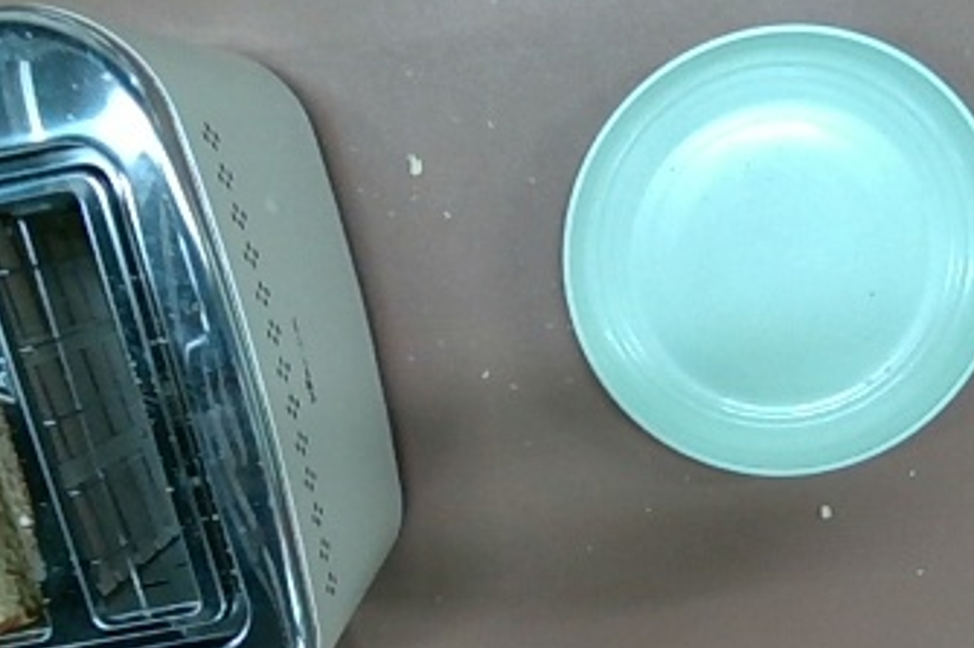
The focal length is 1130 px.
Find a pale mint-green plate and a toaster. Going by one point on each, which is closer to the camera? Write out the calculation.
Pale mint-green plate: at (789, 245), depth ≈ 51.7 cm
Toaster: at (106, 199), depth ≈ 33.7 cm
Depths: 33.7 < 51.7
Closer: toaster
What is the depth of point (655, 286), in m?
0.520
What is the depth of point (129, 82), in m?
0.331
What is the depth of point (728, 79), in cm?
49.0
